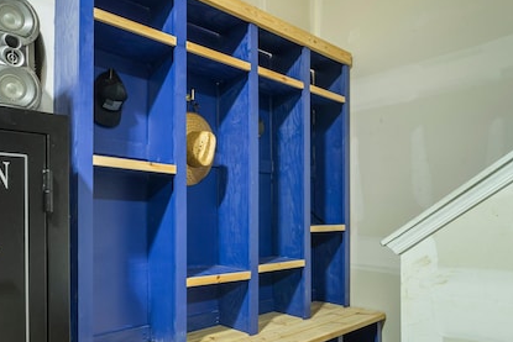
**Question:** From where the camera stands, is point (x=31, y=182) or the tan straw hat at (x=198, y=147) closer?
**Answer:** point (x=31, y=182)

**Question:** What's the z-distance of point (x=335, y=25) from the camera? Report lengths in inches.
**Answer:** 106.9

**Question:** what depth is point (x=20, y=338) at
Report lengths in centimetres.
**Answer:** 130.4

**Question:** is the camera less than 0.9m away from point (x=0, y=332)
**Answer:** no

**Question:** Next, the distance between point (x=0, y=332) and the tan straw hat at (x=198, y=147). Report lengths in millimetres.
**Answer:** 1106

